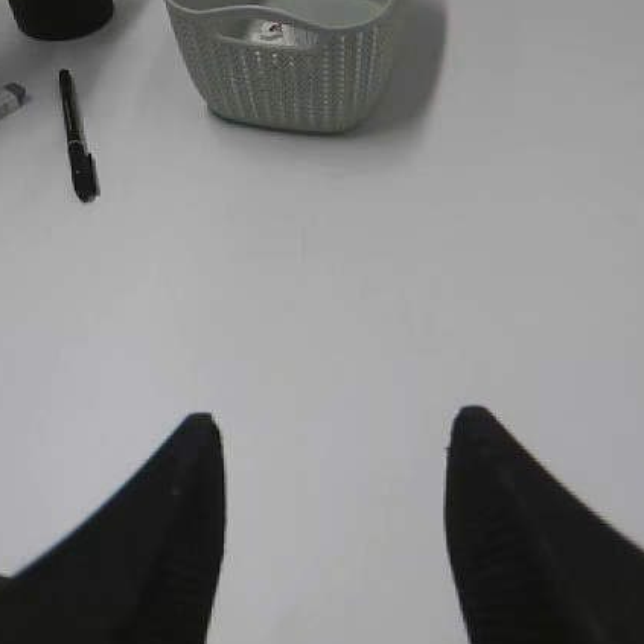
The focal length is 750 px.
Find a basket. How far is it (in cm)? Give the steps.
Position in the image: (288, 51)
Endpoints: (181, 51), (396, 51)
Size in pixels = 396 − 181 = 215 px
Actual size ≈ 13.8 cm
Distance from the camera = focal length × actual size ÷ size in pixels = 750 × 13.8 ÷ 215 = 48.1 cm
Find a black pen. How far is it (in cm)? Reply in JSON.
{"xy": [81, 162], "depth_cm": 48.8}
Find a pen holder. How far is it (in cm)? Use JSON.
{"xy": [58, 5], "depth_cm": 56.7}
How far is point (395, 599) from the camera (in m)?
0.32
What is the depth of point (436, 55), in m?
0.57
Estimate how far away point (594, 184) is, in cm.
48.1
